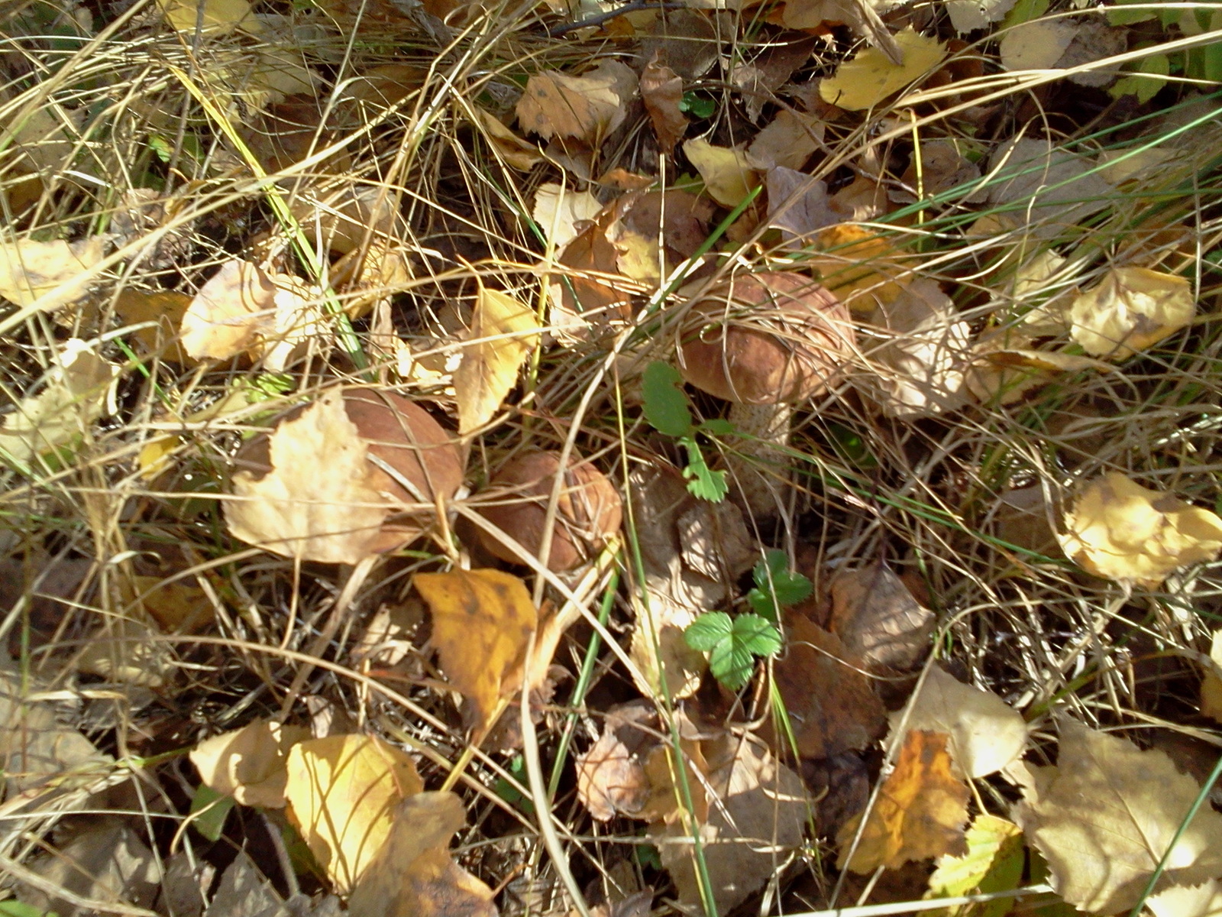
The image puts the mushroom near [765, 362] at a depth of 0.270 metres.
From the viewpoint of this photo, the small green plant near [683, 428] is 0.310 metres away.
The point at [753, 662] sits 0.294 metres from the camera.
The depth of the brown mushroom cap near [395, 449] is 0.250 metres.
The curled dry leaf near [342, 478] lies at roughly 0.244 metres from the camera.
